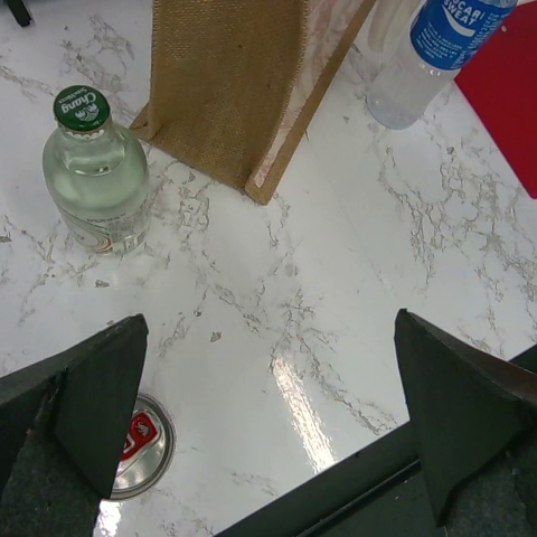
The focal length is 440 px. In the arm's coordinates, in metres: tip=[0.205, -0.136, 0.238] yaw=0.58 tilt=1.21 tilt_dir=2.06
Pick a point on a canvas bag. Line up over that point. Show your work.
Canvas bag: at (243, 69)
Going straight down, the gripper lands at: (207, 379)
Gap right in the image ~ 0.003 m
Gap up in the image ~ 0.198 m
Image right, in the arm's axes = (cos(yaw), sin(yaw)) = (cos(0.58), sin(0.58)) = (0.836, 0.548)
Image up, in the arm's axes = (-sin(yaw), cos(yaw)) = (-0.548, 0.836)
Move = gap right * image right + gap up * image up = 0.003 * (0.836, 0.548) + 0.198 * (-0.548, 0.836) = (-0.106, 0.167) m
Target = tip + move = (0.205, -0.136) + (-0.106, 0.167) = (0.099, 0.031) m
Length of the move = sqrt((-0.106)**2 + 0.167**2) = 0.198 m
Lined up before the move (within 0.02 m)? 0.198 >= 0.02, so no
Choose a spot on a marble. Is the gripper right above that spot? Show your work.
Marble: at (271, 302)
Going straight down, the gripper lands at: (207, 379)
Gap right in the image ~ 0.054 m
Gap up in the image ~ 0.069 m
Image right, in the arm's axes = (cos(yaw), sin(yaw)) = (cos(0.58), sin(0.58)) = (0.836, 0.548)
Image up, in the arm's axes = (-sin(yaw), cos(yaw)) = (-0.548, 0.836)
Move = gap right * image right + gap up * image up = 0.054 * (0.836, 0.548) + 0.069 * (-0.548, 0.836) = (0.007, 0.087) m
Target = tip + move = (0.205, -0.136) + (0.007, 0.087) = (0.212, -0.049) m
Length of the move = sqrt(0.007**2 + 0.087**2) = 0.087 m
Lined up (within 0.02 m)? 0.087 >= 0.02, so no
